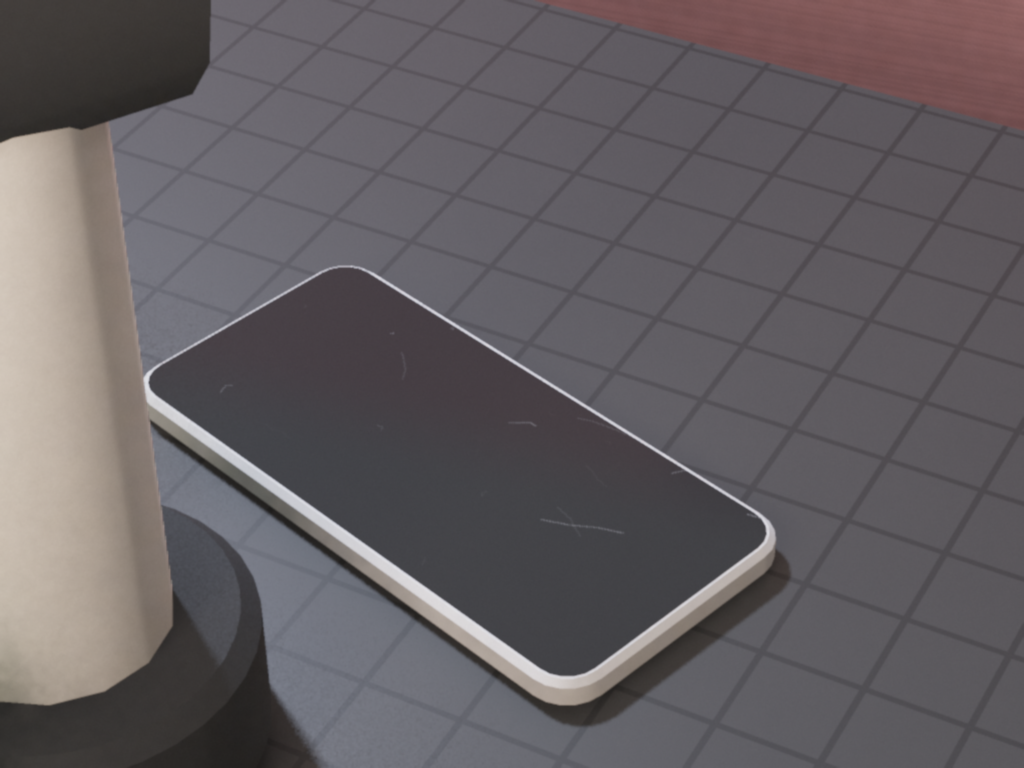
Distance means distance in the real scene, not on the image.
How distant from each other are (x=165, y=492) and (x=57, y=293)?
0.16 metres

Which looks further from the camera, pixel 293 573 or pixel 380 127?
pixel 380 127

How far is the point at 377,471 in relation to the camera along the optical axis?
596 millimetres

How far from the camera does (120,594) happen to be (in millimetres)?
496

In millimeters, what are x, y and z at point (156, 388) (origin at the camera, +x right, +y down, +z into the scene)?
(-86, 1, 621)

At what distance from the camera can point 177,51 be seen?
16.72 inches

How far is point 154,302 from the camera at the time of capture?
0.66 metres

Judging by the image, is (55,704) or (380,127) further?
(380,127)

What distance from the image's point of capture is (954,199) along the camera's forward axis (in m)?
0.69

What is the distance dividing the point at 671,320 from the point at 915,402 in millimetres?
67

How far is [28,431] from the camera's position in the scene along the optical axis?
461mm

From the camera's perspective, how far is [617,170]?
2.308 ft

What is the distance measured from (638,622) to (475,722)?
0.137 feet

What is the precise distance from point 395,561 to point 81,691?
92mm

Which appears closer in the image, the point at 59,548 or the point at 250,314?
the point at 59,548

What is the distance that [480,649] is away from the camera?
21.91 inches

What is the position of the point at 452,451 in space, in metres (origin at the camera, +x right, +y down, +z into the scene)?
(-0.014, 0.016, 0.601)
